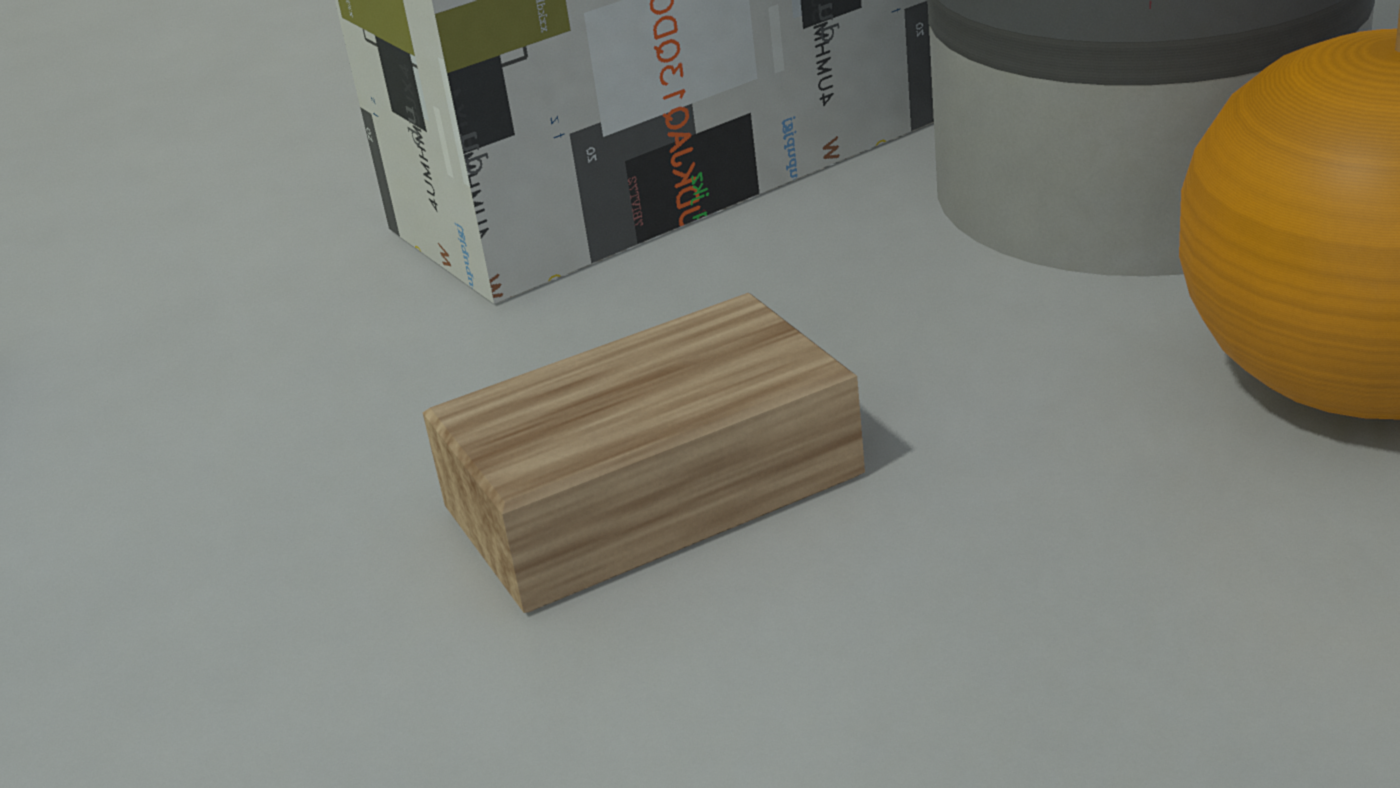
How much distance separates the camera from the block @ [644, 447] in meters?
0.267 metres

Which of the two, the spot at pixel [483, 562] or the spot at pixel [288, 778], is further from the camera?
the spot at pixel [483, 562]

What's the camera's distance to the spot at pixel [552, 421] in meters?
0.277 metres

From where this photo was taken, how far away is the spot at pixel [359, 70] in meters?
0.370 metres

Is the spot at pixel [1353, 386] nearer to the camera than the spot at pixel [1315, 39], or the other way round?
the spot at pixel [1353, 386]

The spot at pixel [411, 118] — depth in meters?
0.355 metres

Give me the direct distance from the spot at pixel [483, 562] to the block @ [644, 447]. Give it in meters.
0.037 metres

